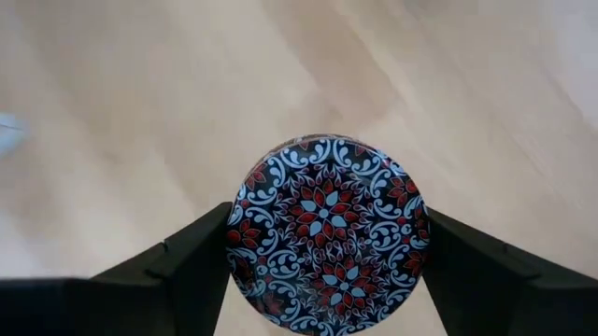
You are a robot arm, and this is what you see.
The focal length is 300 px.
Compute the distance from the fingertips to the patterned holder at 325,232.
Something like 1.9 centimeters.

